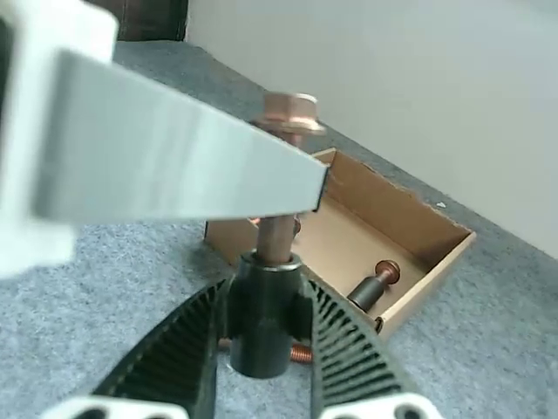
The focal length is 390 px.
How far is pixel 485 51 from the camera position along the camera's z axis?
0.404 metres

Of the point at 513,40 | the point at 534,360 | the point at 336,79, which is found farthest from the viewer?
the point at 336,79

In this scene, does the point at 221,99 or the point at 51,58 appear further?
the point at 221,99

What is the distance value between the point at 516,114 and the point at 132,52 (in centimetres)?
54.1

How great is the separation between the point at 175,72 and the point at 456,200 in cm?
43.2

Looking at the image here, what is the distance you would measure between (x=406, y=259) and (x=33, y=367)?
0.282 meters

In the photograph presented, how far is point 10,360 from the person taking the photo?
0.204 metres

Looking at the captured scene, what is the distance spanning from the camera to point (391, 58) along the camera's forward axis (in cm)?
47.1

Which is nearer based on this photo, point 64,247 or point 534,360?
point 64,247

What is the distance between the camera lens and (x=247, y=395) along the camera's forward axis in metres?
0.219

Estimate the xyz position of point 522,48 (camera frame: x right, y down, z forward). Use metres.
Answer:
(0.228, -0.157, 0.382)

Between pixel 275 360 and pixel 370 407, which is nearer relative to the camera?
pixel 370 407

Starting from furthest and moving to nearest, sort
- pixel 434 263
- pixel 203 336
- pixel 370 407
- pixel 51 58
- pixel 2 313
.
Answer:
1. pixel 434 263
2. pixel 2 313
3. pixel 203 336
4. pixel 370 407
5. pixel 51 58

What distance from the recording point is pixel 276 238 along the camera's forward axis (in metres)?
0.106

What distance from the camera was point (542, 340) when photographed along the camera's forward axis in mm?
312

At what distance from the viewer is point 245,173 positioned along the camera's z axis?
0.071 m

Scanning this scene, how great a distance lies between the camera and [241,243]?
0.916 ft

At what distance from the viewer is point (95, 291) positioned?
9.84 inches

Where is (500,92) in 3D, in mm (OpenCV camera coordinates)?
(217, -121, 405)

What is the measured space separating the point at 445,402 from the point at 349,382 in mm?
204

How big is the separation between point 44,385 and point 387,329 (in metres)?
0.188

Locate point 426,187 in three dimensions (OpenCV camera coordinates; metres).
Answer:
(0.167, -0.027, 0.475)

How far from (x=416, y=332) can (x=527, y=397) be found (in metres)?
0.081
